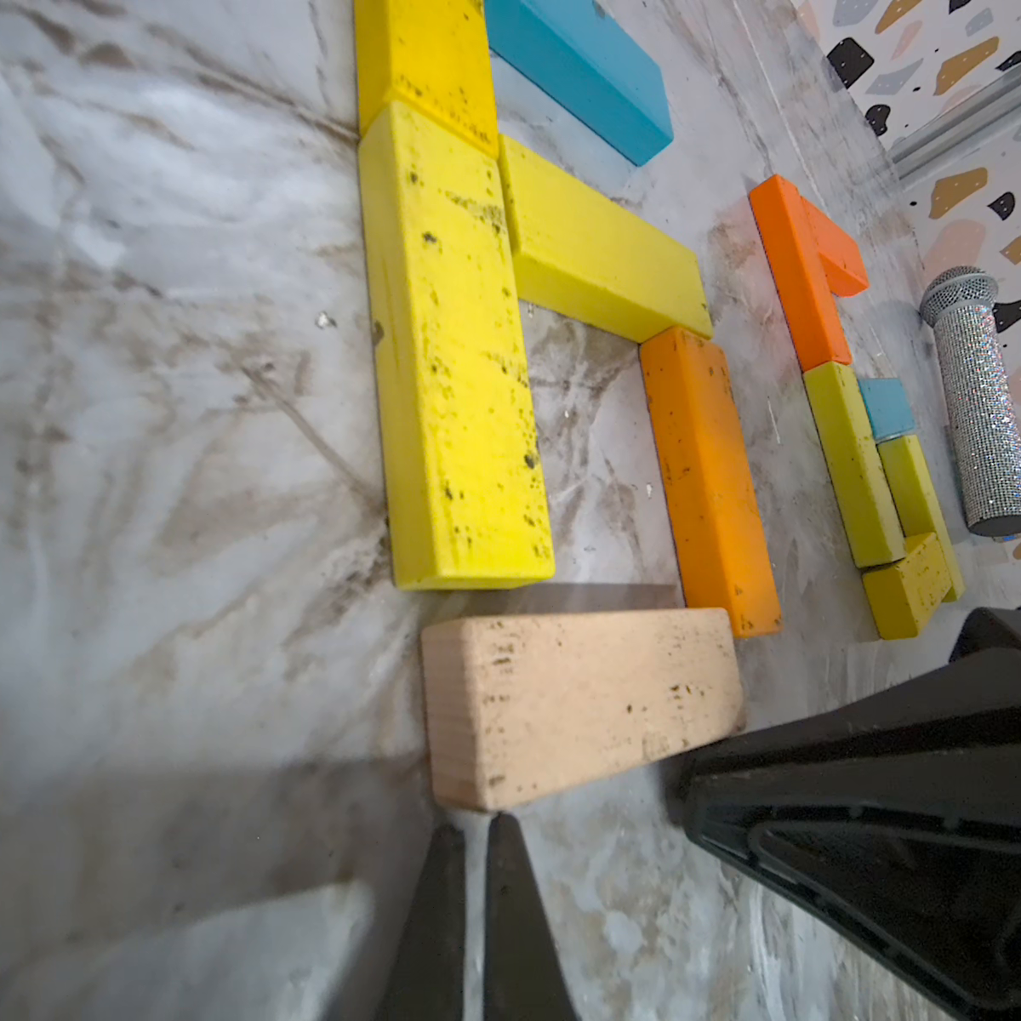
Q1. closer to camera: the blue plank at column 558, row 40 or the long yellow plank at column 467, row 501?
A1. the long yellow plank

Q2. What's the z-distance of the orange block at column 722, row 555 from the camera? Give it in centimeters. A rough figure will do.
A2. 16 cm

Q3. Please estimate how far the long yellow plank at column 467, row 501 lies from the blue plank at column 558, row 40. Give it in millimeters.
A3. 145 mm

